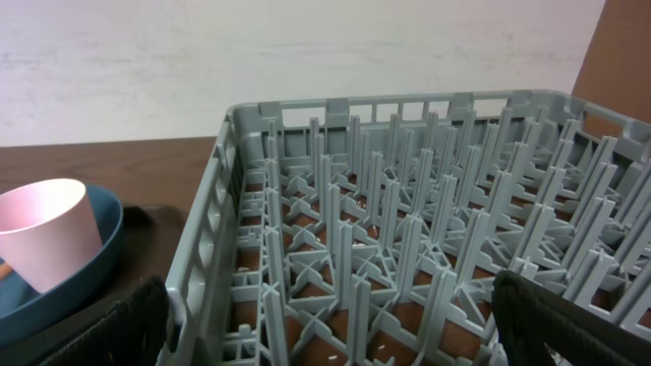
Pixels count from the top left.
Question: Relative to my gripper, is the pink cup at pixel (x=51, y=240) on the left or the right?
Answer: Left.

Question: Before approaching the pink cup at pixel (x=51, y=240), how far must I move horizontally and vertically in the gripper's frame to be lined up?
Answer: 0.211 m to the left, 0.076 m down.

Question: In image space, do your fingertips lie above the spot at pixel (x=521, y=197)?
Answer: No.

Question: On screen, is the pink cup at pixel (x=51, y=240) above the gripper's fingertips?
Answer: Yes.

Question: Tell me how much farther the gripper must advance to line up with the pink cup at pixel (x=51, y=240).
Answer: Approximately 0.138 m.

